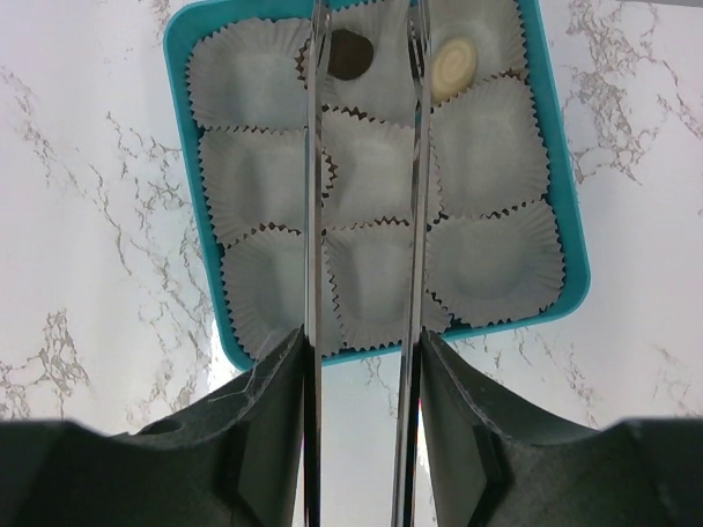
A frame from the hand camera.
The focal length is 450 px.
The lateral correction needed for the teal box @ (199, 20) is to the left.
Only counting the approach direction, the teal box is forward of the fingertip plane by 16.7 cm.
